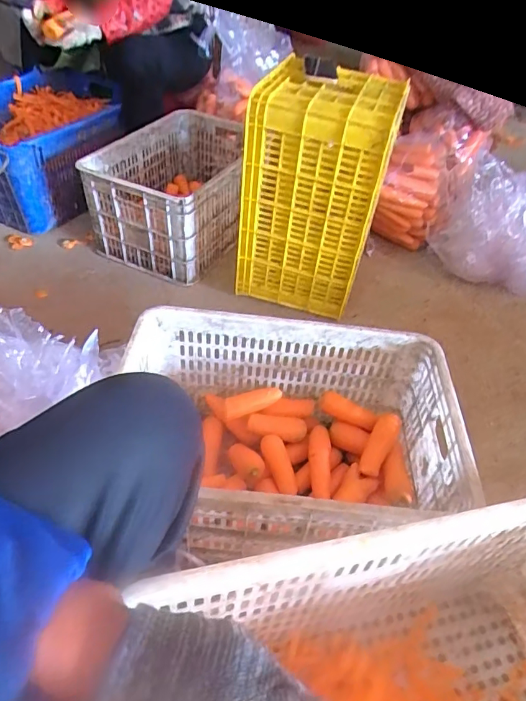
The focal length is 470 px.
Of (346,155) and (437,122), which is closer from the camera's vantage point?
(346,155)

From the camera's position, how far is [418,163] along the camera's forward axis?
1346 mm

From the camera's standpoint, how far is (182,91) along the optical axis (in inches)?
65.23

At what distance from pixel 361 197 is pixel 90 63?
1121mm

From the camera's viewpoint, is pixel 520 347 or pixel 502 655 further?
pixel 520 347

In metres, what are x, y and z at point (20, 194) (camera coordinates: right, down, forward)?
(-0.717, -0.462, 1.395)

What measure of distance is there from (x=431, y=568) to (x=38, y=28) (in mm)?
2026

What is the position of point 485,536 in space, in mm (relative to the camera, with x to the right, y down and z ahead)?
(271, 226, 575)

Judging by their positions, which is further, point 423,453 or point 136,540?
point 423,453

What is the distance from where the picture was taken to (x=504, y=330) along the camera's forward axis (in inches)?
52.00

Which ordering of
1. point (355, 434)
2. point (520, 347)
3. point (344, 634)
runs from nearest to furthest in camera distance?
point (344, 634) < point (355, 434) < point (520, 347)

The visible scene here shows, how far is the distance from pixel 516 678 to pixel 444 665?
0.370 ft

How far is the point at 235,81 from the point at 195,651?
1.453 metres

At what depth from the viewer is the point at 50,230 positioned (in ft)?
4.823

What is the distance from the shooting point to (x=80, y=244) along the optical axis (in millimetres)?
1417

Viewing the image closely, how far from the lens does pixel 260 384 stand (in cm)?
93.7

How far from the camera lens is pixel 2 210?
1.430 m

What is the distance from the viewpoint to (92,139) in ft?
4.663

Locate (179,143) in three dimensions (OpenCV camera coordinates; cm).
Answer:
(-26.8, -66.6, 152.2)

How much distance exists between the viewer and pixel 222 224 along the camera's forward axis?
53.80 inches

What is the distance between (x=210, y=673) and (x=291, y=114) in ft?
3.405

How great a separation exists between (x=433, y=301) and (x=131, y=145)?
1026 mm

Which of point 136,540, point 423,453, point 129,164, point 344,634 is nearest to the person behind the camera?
point 136,540
